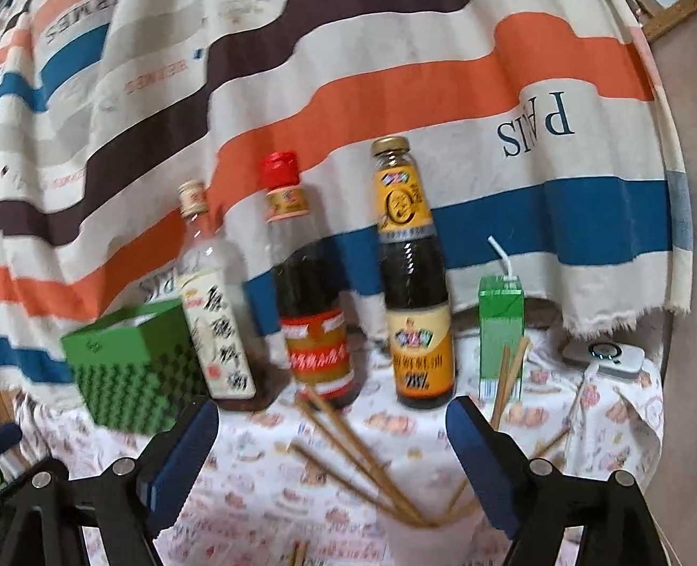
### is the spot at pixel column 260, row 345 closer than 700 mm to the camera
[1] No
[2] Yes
[2] Yes

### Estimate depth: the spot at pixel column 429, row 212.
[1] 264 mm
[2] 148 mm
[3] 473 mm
[1] 264 mm

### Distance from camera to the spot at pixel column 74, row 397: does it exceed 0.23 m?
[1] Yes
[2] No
[1] Yes

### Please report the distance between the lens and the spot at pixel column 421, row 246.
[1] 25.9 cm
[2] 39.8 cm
[1] 25.9 cm

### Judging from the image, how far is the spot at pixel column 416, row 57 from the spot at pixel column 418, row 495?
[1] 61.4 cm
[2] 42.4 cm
[2] 42.4 cm

